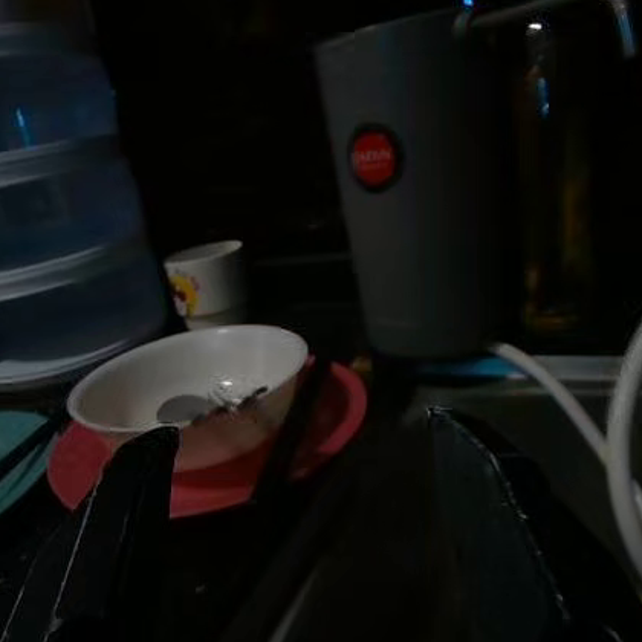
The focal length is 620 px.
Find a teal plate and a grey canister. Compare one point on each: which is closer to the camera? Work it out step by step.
Teal plate: pixel (3, 427), depth ≈ 47.3 cm
Grey canister: pixel (411, 101), depth ≈ 40.4 cm
Compare the depths: 40.4 < 47.3
Closer: grey canister
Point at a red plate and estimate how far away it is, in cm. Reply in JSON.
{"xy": [220, 486], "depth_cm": 33.7}
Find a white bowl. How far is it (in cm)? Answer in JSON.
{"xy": [115, 402], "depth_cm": 41.1}
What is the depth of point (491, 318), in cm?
45.5
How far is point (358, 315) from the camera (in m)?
0.584
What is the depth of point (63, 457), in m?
0.392
